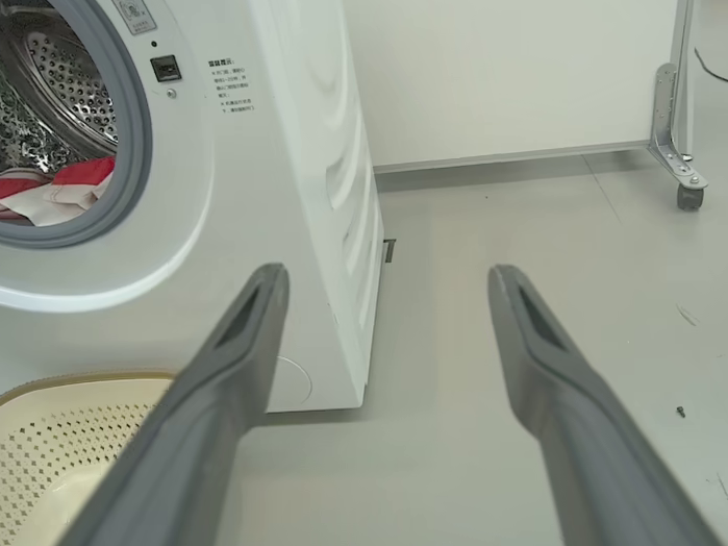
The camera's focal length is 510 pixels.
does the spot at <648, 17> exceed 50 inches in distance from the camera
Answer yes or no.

no

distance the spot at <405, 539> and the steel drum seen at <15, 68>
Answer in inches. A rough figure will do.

roughly 29 inches

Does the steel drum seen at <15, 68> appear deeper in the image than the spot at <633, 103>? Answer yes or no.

no

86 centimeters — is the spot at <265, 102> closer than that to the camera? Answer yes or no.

yes

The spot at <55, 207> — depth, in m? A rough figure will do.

roughly 0.57 meters

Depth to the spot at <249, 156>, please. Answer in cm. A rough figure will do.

roughly 46 centimeters

